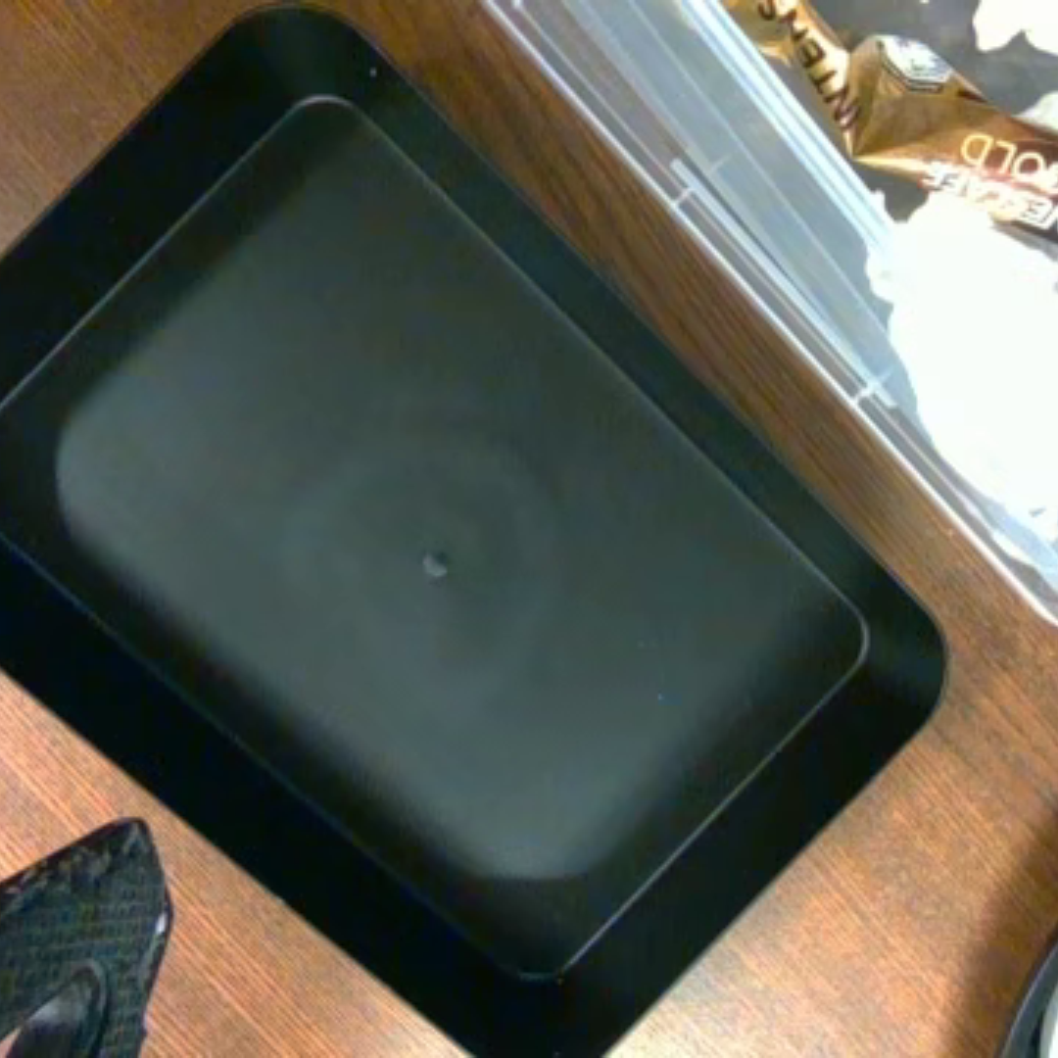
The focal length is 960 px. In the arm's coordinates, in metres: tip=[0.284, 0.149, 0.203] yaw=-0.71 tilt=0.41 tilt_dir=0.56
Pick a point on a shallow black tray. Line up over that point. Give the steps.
Shallow black tray: at (292, 468)
Going straight down, the gripper lands at: (550, 592)
Gap right in the image ≈ -0.079 m
Gap up in the image ≈ 0.039 m
Image right, in the arm's axes = (cos(yaw), sin(yaw)) = (cos(-0.71), sin(-0.71)) = (0.758, -0.652)
Image up, in the arm's axes = (-sin(yaw), cos(yaw)) = (0.652, 0.758)
Move = gap right * image right + gap up * image up = -0.079 * (0.758, -0.652) + 0.039 * (0.652, 0.758) = (-0.034, 0.081) m
New position = tip + move = (0.284, 0.149) + (-0.034, 0.081) = (0.250, 0.230) m
Length of the move = sqrt((-0.034)^2 + 0.081^2) = 0.088 m
Lined up to begin with (within 0.02 m)? 0.088 >= 0.02, so no
